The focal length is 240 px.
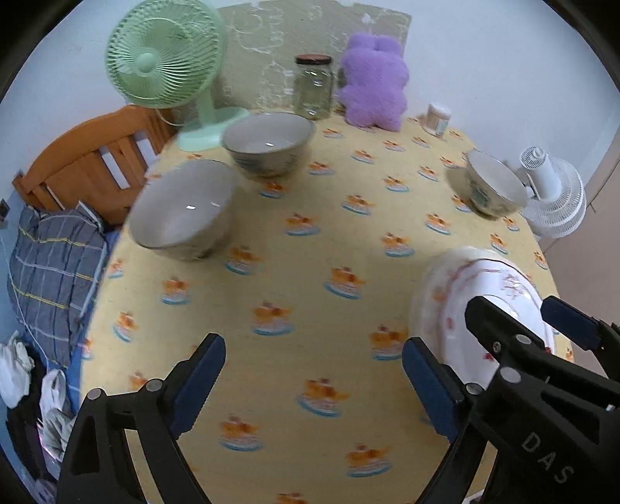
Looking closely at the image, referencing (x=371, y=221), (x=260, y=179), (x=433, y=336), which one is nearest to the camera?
(x=433, y=336)

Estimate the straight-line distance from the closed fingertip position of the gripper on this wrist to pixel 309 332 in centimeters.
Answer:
9.2

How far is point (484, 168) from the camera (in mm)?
299

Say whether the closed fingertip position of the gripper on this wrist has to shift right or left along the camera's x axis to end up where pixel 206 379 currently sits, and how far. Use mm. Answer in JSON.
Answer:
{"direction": "left", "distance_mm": 44}

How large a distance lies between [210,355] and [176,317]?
0.529 feet

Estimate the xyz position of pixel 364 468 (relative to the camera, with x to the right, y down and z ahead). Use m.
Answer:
(0.046, 0.176, 0.154)

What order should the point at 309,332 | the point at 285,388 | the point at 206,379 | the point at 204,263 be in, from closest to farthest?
1. the point at 206,379
2. the point at 285,388
3. the point at 309,332
4. the point at 204,263

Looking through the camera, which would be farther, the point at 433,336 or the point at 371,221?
the point at 371,221

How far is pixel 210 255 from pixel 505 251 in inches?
16.39

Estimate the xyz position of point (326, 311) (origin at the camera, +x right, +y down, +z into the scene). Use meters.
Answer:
(0.014, 0.040, 0.230)

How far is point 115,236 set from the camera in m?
0.64

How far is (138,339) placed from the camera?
0.668 feet

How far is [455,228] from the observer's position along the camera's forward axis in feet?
0.95

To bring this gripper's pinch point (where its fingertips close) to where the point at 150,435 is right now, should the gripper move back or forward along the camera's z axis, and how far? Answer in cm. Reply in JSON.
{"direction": "back", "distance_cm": 8.6}

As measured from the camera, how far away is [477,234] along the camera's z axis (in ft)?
0.94

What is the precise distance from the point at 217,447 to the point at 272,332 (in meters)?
0.13

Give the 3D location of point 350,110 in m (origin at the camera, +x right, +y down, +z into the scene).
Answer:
(0.076, -0.317, 0.392)

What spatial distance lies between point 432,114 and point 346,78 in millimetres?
206

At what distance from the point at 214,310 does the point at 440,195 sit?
0.35m

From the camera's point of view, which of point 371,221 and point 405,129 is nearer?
point 371,221

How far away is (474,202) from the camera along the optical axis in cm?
29.6

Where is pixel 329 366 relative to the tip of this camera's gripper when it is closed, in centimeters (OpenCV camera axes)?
(1.6, 5.2, 7.4)

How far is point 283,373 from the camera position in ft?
0.66

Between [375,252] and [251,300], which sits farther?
[375,252]

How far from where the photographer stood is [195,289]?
237 mm

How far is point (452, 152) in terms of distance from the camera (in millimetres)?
400

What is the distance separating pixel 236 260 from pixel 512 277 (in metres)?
0.32
